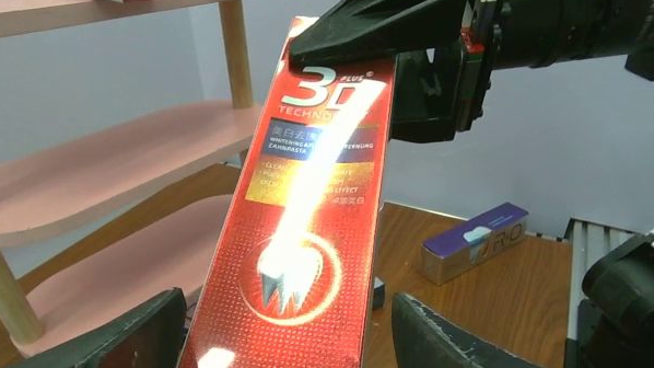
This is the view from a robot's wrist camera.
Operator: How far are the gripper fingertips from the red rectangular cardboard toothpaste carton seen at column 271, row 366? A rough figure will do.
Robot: ~1 in
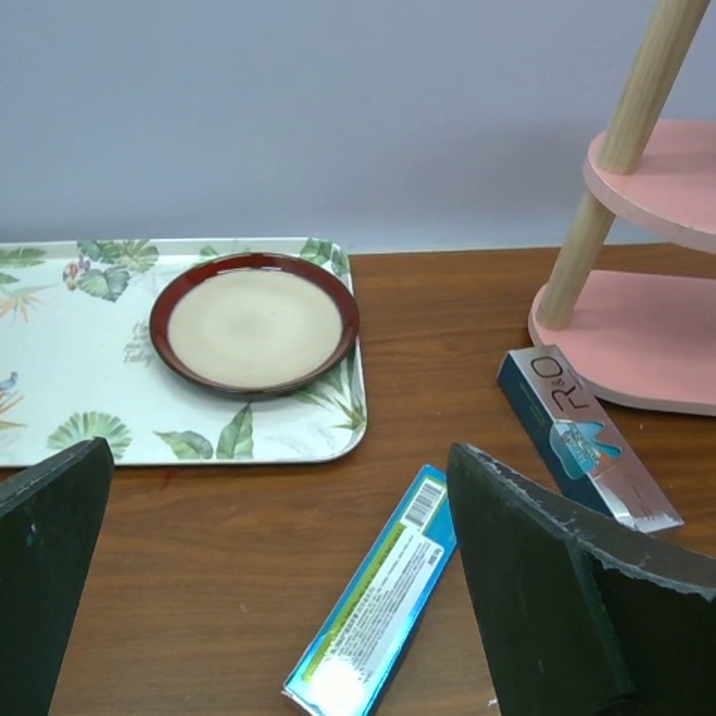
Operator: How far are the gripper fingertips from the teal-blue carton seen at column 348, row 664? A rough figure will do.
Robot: ~10 in
